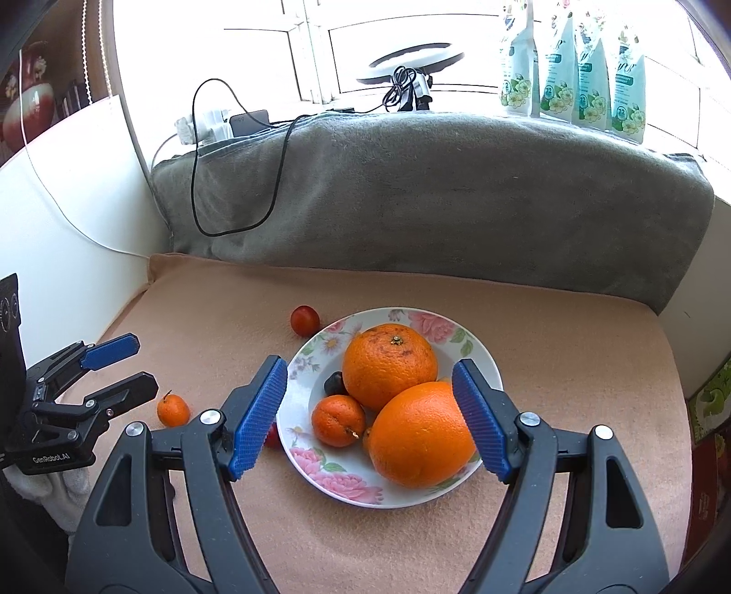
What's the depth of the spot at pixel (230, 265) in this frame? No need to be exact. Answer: ~418 mm
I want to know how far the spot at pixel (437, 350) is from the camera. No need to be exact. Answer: ~241 mm
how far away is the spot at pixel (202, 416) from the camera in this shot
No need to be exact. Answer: ~70 mm
